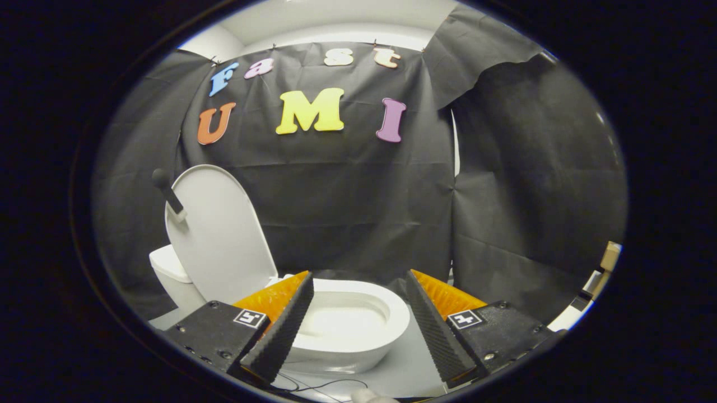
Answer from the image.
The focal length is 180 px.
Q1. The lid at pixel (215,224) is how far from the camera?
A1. 348 millimetres or so.

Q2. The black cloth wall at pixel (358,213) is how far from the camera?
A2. 1105 millimetres or so.

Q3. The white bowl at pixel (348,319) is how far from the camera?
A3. 475 millimetres or so.

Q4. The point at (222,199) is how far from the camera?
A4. 380 millimetres or so.

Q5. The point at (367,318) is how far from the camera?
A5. 475 millimetres or so.

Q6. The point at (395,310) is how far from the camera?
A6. 429 millimetres or so.

